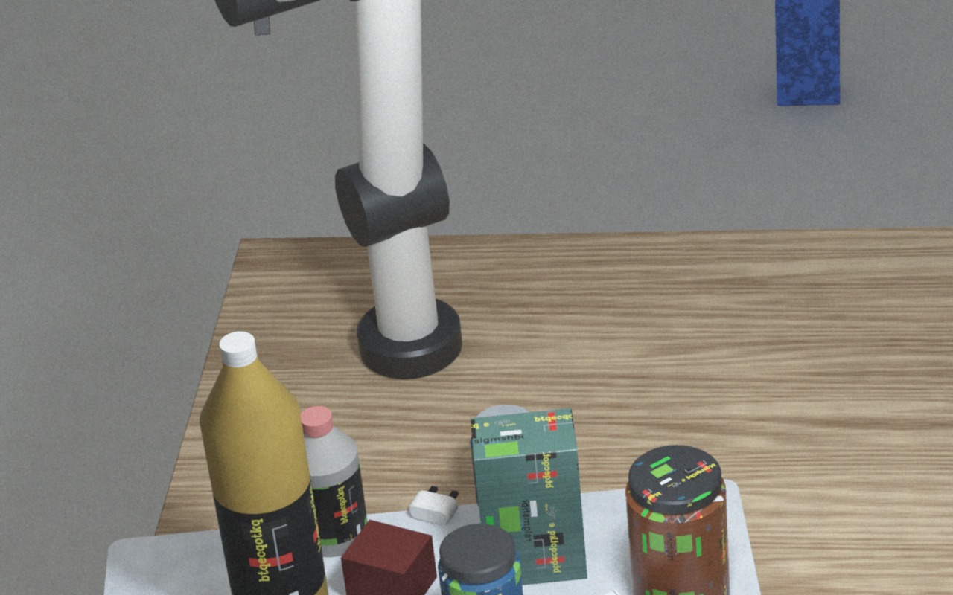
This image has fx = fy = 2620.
Camera distance of the jar seen at [479, 562] (feet)? Answer in JSON.

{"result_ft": 7.4}

Is the separation between the point at [335, 460] and the camera under 16 ft? Answer in JSON.

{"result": true}

Need depth of the bottle seen at [260, 478] from the camera. (Unit: feet) Answer in JSON.

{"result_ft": 7.5}

the depth at the point at [385, 490] (feet)? Answer in JSON.

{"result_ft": 8.4}

From the camera's viewpoint, is the point at [930, 12] closer in than the charger seen at [434, 506]? Answer in JSON.

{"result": false}

